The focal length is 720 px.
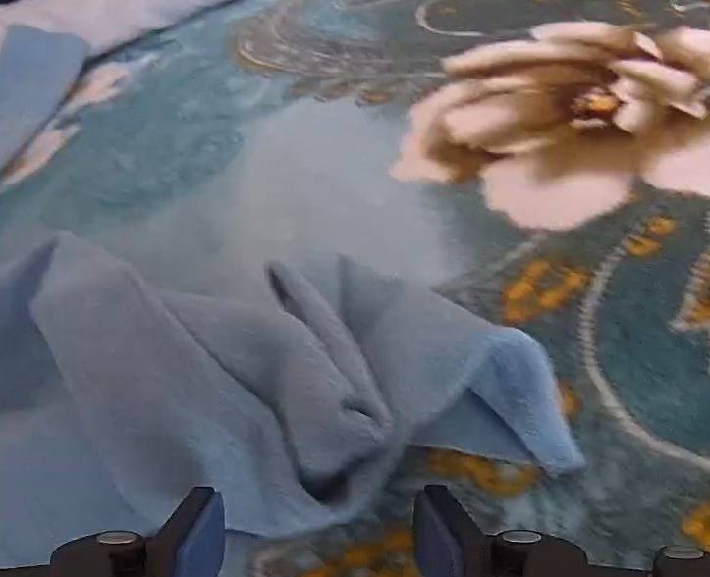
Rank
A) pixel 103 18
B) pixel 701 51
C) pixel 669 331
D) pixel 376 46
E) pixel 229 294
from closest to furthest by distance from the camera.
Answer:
pixel 669 331, pixel 229 294, pixel 701 51, pixel 376 46, pixel 103 18

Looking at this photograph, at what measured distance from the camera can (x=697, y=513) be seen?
0.150m

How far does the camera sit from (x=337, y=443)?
14.9cm

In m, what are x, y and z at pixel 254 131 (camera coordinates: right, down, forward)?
(-0.048, -0.077, 0.354)

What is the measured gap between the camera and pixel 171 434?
0.155 meters

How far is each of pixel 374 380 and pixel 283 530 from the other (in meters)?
0.041

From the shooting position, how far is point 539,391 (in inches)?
6.12

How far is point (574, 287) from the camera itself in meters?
0.212

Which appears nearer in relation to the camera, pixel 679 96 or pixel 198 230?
pixel 679 96

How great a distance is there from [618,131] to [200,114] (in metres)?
0.228

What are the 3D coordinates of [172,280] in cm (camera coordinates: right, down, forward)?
(-7.0, -0.4, 27.9)

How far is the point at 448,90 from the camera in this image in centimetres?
32.0

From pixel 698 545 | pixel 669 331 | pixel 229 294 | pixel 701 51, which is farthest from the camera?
pixel 701 51

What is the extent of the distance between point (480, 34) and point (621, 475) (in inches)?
10.28

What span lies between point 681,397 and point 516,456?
4.7cm

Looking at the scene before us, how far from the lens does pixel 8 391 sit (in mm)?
217

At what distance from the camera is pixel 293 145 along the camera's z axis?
328mm

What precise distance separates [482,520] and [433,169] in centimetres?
15.1

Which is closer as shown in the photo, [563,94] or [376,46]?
[563,94]

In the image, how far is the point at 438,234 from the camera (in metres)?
0.248

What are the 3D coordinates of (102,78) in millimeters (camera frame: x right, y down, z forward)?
(-185, -158, 511)

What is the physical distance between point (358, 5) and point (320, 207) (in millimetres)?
222
